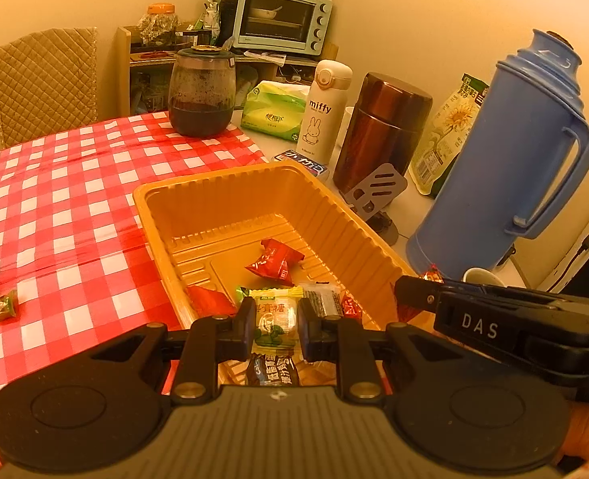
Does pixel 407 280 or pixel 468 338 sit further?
pixel 407 280

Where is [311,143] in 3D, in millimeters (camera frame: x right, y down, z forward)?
(31, -167, 508)

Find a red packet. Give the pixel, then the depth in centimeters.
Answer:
(274,258), 30.2 centimeters

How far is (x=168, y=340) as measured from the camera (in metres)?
0.089

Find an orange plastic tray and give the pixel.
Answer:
(222, 202)

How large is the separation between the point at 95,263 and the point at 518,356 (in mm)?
356

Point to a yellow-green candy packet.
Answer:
(274, 319)

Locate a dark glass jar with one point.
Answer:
[202, 94]

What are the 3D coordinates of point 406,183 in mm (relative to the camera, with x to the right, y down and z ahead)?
(146, -72, 367)

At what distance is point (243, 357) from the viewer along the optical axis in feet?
0.317

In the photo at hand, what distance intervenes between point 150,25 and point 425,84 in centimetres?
104.9

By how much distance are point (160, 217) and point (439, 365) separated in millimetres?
303

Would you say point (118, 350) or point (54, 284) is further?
point (54, 284)

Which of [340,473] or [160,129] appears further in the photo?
[160,129]

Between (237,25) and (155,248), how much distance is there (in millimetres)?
1096

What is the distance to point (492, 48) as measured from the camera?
0.623m

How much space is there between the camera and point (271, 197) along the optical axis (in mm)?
389

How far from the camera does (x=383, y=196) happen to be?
14.97 inches

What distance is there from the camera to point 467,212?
0.311 metres

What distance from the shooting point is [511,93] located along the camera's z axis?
22.3 centimetres

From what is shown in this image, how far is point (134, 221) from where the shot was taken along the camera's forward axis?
0.331 meters
